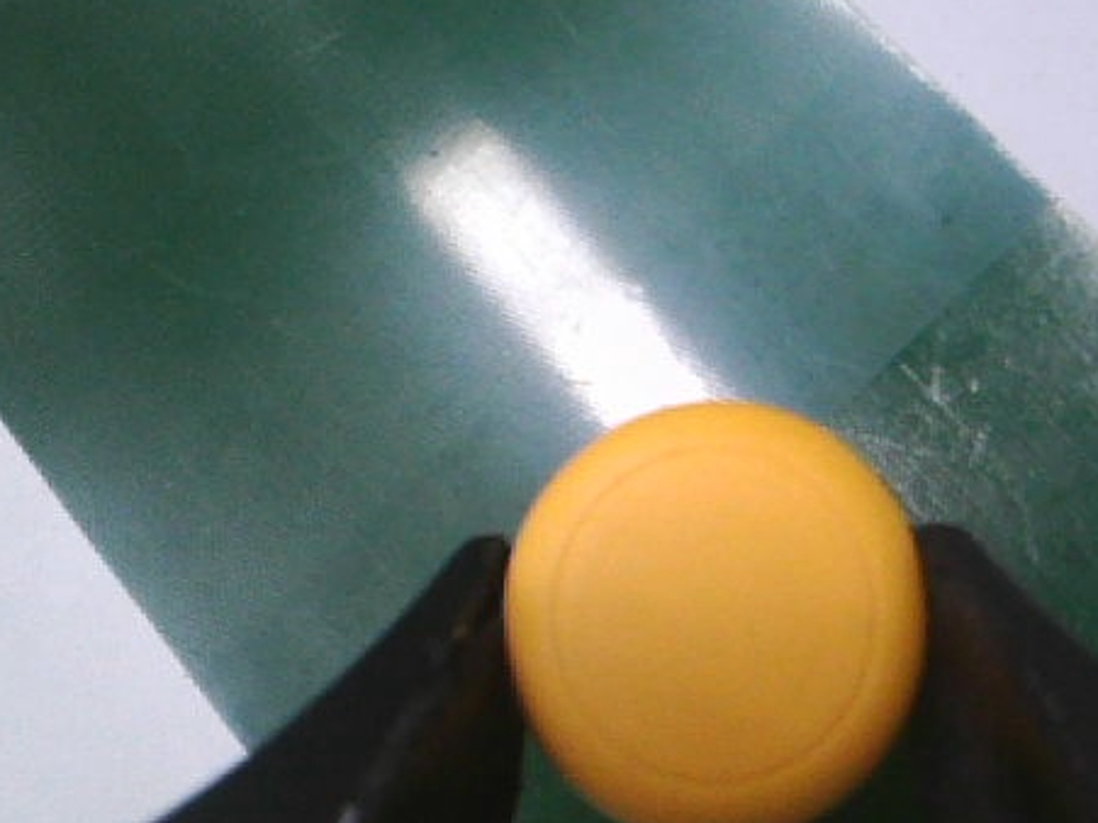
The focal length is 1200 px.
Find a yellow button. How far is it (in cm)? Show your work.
Pixel: (719, 617)
Edge pixels: (507, 623), (923, 623)
Apparent size = 923 - 507 = 416 px
True size ≈ 3.6 cm
Distance from the camera = focal length × true size / apparent size = 1200 × 3.6 / 416 = 10.4 cm
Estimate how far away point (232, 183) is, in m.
0.20
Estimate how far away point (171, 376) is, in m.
0.20
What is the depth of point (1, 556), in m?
0.26
